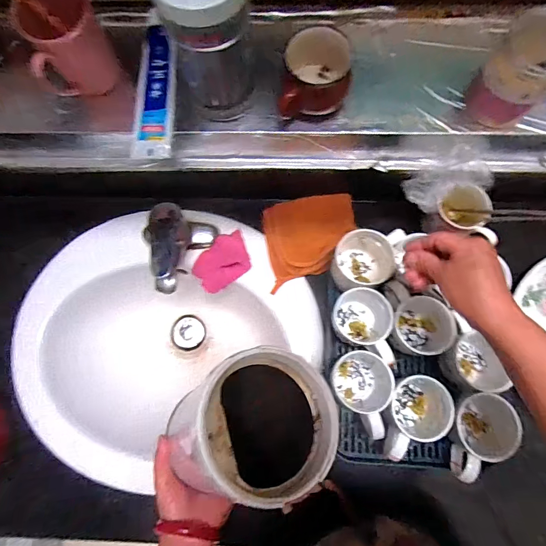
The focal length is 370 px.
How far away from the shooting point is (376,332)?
0.569 m

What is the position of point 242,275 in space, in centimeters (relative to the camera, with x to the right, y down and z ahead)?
(-5.0, 0.4, 61.0)

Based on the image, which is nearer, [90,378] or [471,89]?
[471,89]

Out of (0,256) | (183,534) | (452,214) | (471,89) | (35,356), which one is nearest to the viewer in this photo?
(183,534)

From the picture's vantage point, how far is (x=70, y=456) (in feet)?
1.787

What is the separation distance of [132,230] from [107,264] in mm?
80

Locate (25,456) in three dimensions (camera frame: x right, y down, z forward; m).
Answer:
(-0.373, 0.277, 0.561)

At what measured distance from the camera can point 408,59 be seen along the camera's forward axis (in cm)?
50.6

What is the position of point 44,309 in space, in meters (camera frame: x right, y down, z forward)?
(-0.365, 0.058, 0.594)

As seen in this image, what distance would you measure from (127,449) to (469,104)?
2.395 feet

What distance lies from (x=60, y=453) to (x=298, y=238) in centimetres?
48.0

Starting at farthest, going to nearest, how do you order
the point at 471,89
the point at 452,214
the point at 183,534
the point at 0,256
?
the point at 0,256 → the point at 452,214 → the point at 471,89 → the point at 183,534

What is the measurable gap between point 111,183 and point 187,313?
1.327 ft

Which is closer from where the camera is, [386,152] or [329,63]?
[329,63]

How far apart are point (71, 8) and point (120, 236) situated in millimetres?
350

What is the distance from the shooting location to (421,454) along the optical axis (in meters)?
0.529

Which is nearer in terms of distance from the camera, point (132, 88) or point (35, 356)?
point (132, 88)

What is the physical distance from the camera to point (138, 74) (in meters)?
0.515

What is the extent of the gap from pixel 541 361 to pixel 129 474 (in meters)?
0.573

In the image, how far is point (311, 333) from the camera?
594mm

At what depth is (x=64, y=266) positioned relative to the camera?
622 millimetres

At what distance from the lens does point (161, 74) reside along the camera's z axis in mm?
519

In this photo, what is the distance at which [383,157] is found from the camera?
564mm
